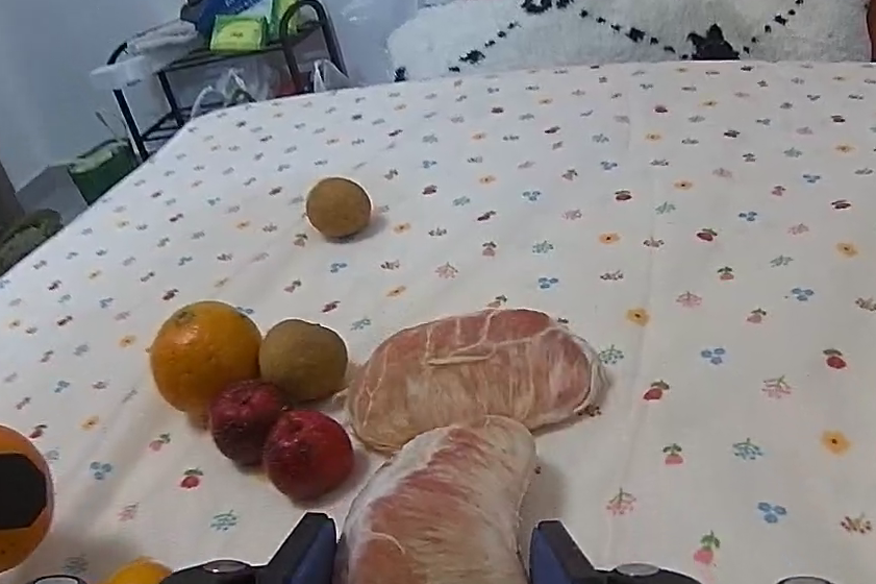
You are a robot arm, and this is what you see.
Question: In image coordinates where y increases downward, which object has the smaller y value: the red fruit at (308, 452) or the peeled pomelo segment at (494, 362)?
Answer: the peeled pomelo segment

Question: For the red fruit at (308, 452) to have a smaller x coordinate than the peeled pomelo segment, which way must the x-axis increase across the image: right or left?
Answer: right

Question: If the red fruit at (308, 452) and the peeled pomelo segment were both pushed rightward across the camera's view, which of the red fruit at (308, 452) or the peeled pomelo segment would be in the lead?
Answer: the peeled pomelo segment

